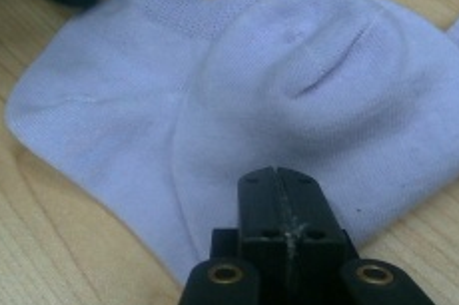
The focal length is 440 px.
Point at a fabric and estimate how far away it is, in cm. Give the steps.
Location: (186, 90)
Edge pixels: (108, 206), (399, 5)
Size in the image = √((399 - 108)² + (206 - 5)²) = 354 px
Real size ≈ 9.6 cm
Distance from the camera = focal length × real size / size in the image = 440 × 9.6 / 354 = 11.9 cm
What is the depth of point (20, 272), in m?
0.111
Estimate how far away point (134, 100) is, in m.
0.124
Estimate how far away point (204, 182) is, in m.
0.112
